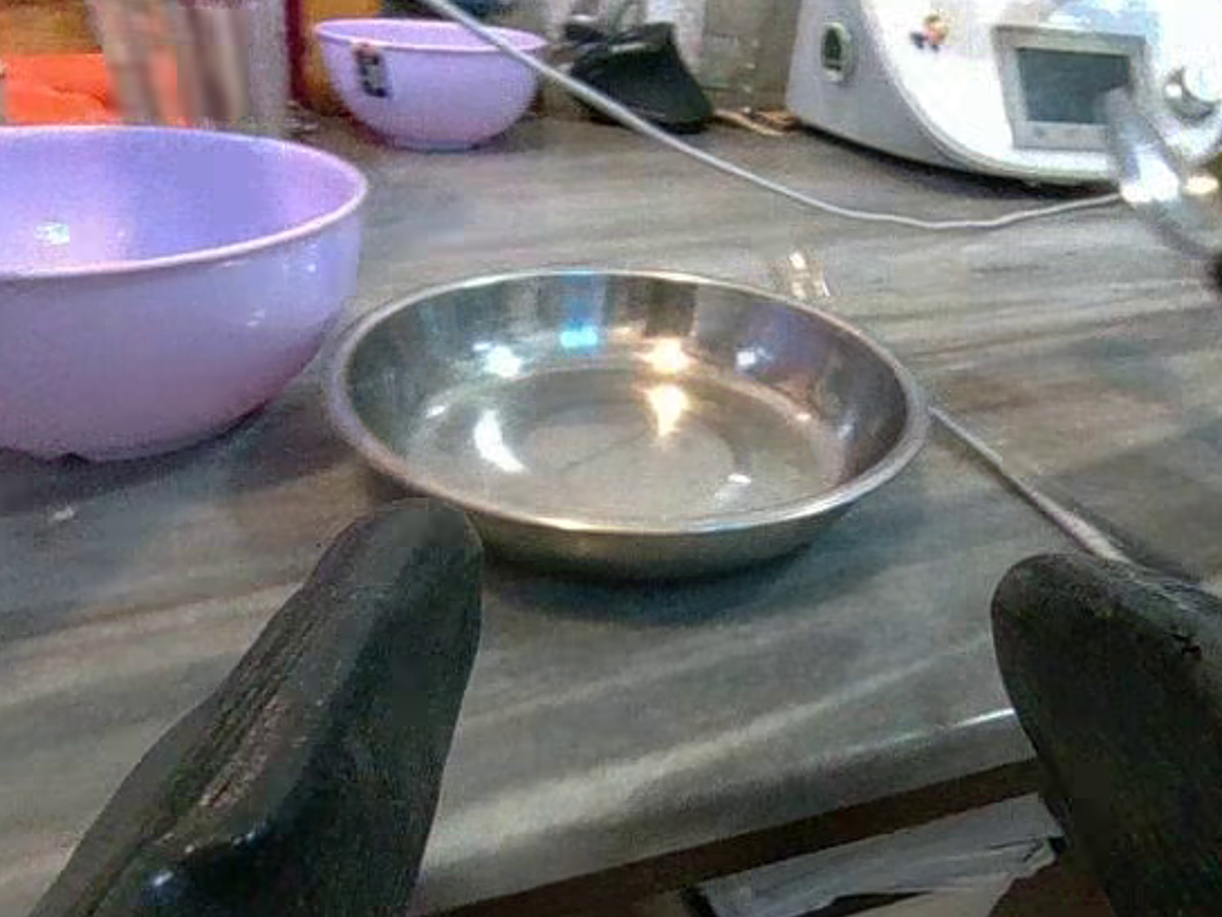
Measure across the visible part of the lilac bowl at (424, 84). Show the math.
True span ≈ 12.2 cm
Opposite edges: (332, 84), (537, 84)
Span in the image = 537 − 332 = 205 px
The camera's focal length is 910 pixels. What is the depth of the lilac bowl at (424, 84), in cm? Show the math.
Depth = focal length × true span / span in the image = 910 × 12.2 / 205 = 54.2 cm
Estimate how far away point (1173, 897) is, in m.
0.07
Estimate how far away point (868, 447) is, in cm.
25.1
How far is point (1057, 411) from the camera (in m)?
0.32
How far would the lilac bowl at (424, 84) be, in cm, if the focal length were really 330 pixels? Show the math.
Depth = focal length × true span / span in the image = 330 × 12.2 / 205 = 19.6 cm
